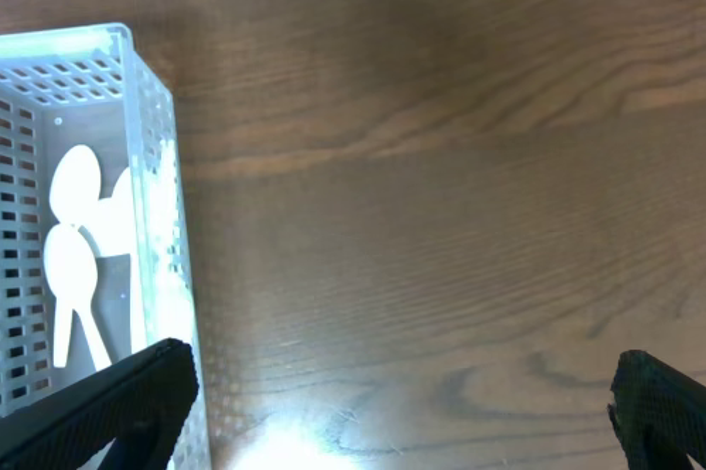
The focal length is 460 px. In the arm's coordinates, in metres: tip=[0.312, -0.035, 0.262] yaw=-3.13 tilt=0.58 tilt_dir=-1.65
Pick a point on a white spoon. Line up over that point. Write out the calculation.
White spoon: pixel (70, 265)
Going straight down, the gripper lands at: (380, 309)
Error right in the image: about -0.235 m
Error up in the image: about 0.032 m
Image right, in the arm's axes = (cos(yaw), sin(yaw)) = (cos(-3.13), sin(-3.13)) = (-1.000, -0.012)
Image up, in the arm's axes = (-sin(yaw), cos(yaw)) = (0.012, -1.000)
Move = error right * image right + error up * image up = -0.235 * (-1.000, -0.012) + 0.032 * (0.012, -1.000) = (0.235, -0.029) m
Target = tip + move = (0.312, -0.035) + (0.235, -0.029) = (0.547, -0.064) m
Length of the move = sqrt(0.235^2 + (-0.029)^2) = 0.237 m
Lined up already (within 0.02 m)? 0.237 >= 0.02, so no
